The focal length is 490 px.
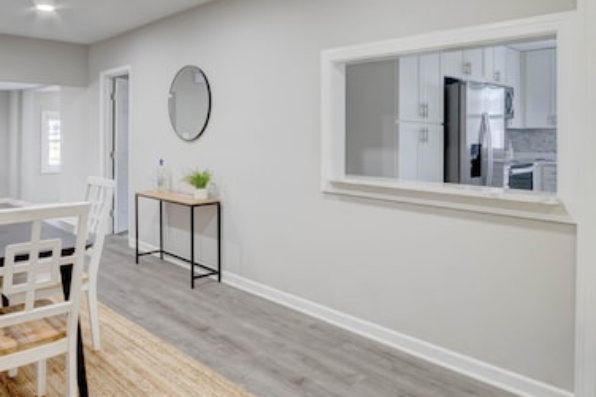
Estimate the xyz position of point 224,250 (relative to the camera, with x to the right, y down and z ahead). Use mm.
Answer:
(-644, 433, 4331)

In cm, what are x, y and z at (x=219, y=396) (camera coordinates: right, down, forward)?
(-38, 95, 249)

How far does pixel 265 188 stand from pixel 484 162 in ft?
6.92

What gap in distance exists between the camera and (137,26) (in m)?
5.16

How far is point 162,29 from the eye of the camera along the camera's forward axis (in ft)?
15.9

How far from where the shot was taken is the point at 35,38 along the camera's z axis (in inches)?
228

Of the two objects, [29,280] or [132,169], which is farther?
[132,169]

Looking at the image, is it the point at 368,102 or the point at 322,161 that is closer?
the point at 322,161

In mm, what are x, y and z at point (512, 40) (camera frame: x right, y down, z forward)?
(1079, -797, 2405)

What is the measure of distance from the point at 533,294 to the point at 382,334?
38.6 inches

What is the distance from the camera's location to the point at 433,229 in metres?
2.83

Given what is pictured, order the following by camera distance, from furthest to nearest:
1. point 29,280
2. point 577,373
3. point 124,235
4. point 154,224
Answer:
1. point 124,235
2. point 154,224
3. point 577,373
4. point 29,280

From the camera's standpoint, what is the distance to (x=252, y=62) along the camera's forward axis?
12.6 feet

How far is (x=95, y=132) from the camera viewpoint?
6.09 m

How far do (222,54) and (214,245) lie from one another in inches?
66.4

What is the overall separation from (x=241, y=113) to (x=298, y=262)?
1314mm

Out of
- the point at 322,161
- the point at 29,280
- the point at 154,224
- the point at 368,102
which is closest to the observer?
the point at 29,280

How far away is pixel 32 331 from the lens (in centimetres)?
214

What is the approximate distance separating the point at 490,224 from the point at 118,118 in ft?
16.0

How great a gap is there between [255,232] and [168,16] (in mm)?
2409

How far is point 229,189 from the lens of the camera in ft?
13.9

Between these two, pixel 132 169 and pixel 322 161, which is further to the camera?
pixel 132 169

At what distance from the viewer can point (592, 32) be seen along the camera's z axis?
211cm
